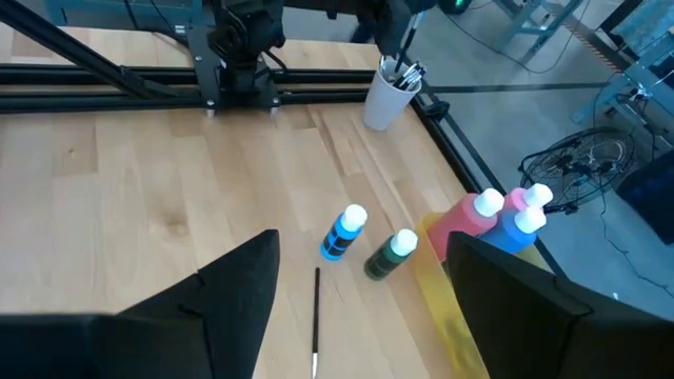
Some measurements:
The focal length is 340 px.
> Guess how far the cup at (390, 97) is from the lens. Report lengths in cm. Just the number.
58.3
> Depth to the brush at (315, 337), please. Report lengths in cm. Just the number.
40.3
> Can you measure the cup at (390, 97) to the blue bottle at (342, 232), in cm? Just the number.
28.0
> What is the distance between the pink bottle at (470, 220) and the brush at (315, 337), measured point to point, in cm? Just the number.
23.0
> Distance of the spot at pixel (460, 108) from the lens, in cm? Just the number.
231.5
